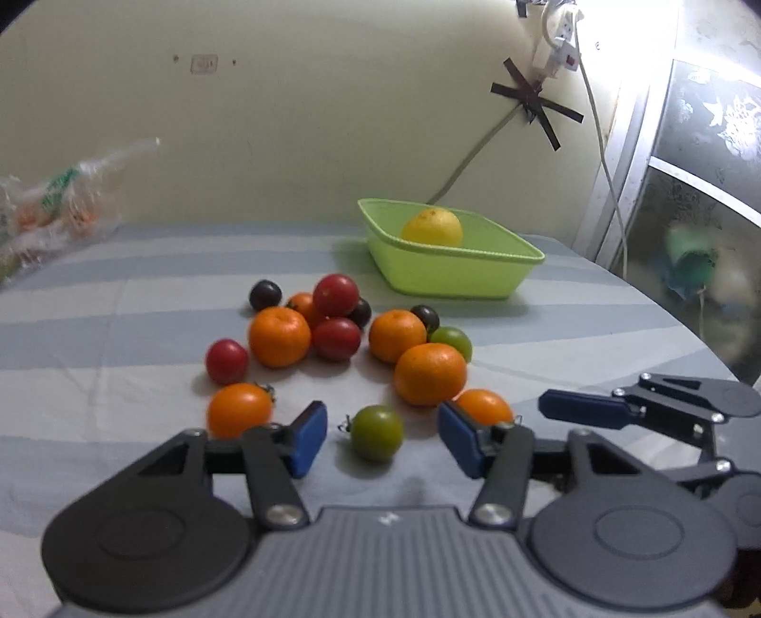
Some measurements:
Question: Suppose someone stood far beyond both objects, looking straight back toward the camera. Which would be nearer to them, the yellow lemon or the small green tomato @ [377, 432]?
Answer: The yellow lemon.

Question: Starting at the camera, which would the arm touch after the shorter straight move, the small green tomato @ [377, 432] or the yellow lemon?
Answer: The small green tomato.

